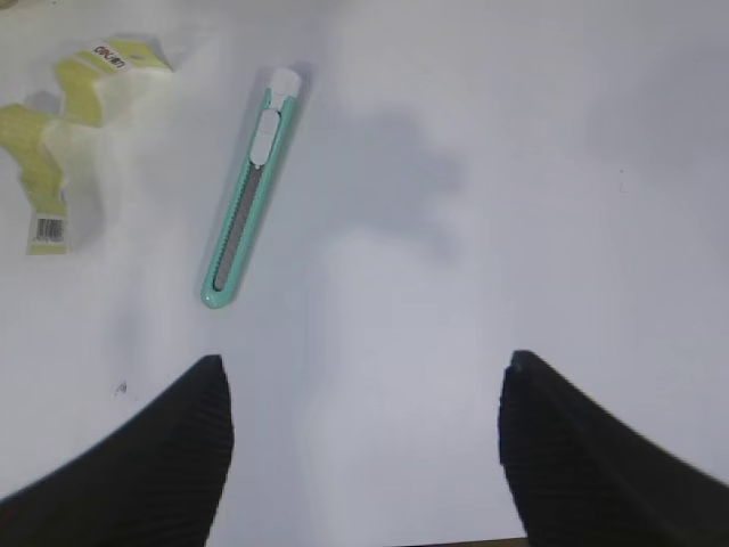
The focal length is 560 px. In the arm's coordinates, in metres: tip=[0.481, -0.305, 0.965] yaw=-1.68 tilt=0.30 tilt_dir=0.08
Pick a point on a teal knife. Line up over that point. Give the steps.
Teal knife: pixel (251, 205)
Where the gripper would land: (375, 259)
Gap right in the image: about -0.062 m
Gap up in the image: about 0.028 m
Image right, in the arm's axes = (cos(yaw), sin(yaw)) = (cos(-1.68), sin(-1.68)) = (-0.109, -0.994)
Image up, in the arm's axes = (-sin(yaw), cos(yaw)) = (0.994, -0.109)
Move = gap right * image right + gap up * image up = -0.062 * (-0.109, -0.994) + 0.028 * (0.994, -0.109) = (0.035, 0.059) m
Goal = tip + move = (0.481, -0.305) + (0.035, 0.059) = (0.516, -0.246) m
Length of the move = sqrt(0.035^2 + 0.059^2) = 0.069 m
Already lined up (within 0.02 m)? 0.069 >= 0.02, so no
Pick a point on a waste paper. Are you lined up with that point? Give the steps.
Waste paper: pixel (41, 174)
Where the gripper would land: (375, 259)
Gap right in the image: about -0.163 m
Gap up in the image: about 0.044 m
Image right, in the arm's axes = (cos(yaw), sin(yaw)) = (cos(-1.68), sin(-1.68)) = (-0.109, -0.994)
Image up, in the arm's axes = (-sin(yaw), cos(yaw)) = (0.994, -0.109)
Move = gap right * image right + gap up * image up = -0.163 * (-0.109, -0.994) + 0.044 * (0.994, -0.109) = (0.062, 0.157) m
Goal = tip + move = (0.481, -0.305) + (0.062, 0.157) = (0.543, -0.148) m
Length of the move = sqrt(0.062^2 + 0.157^2) = 0.169 m
Lined up (within 0.02 m)? 0.169 >= 0.02, so no
